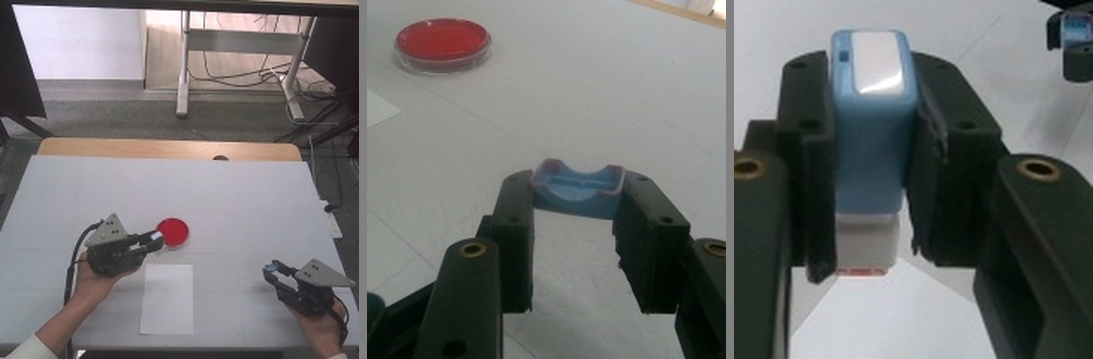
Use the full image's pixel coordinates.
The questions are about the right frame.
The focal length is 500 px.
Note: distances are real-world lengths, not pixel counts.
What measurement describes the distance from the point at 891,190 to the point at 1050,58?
34.3cm

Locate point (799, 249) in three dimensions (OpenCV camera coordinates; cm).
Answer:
(-2.0, 1.2, 8.6)

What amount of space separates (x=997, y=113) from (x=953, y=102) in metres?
0.256

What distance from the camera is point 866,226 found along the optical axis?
0.372 feet

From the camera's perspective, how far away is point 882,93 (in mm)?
97

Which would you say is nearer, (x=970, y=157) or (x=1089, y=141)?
(x=970, y=157)

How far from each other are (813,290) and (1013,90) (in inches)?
8.66

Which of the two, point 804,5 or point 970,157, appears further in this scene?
point 804,5

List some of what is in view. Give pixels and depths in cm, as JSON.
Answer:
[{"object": "blue stamp", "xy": [873, 127], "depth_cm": 9.8}]

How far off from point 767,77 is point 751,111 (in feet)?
0.123

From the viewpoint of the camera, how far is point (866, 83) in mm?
97

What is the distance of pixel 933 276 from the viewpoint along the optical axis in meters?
0.239

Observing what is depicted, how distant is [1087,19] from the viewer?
31.2cm

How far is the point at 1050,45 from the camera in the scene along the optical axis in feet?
1.076

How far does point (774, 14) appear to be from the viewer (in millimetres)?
362

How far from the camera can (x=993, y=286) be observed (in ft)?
0.287

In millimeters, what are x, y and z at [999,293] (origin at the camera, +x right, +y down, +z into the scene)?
(13, 18, 86)
